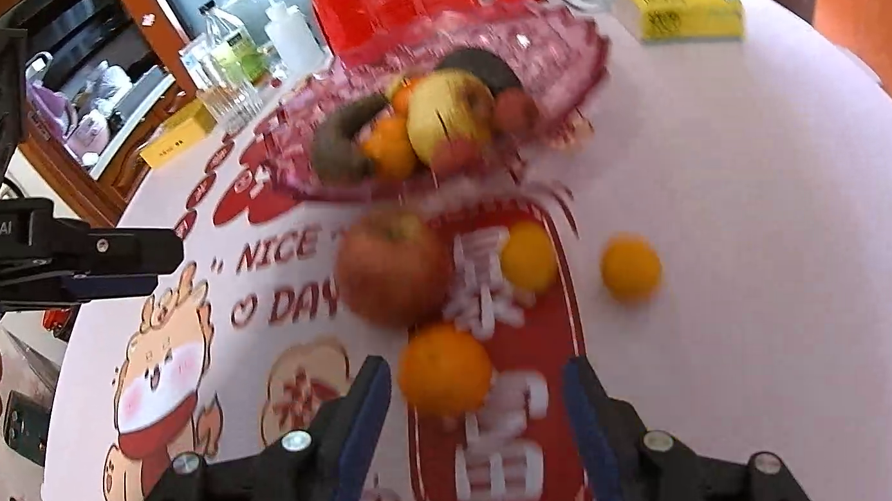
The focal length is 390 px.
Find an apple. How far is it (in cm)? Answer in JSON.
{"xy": [394, 267], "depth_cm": 19.4}
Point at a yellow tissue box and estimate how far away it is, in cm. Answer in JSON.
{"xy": [190, 125], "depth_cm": 51.4}
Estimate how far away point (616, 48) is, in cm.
34.8
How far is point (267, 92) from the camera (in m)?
0.54
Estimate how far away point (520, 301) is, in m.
0.22
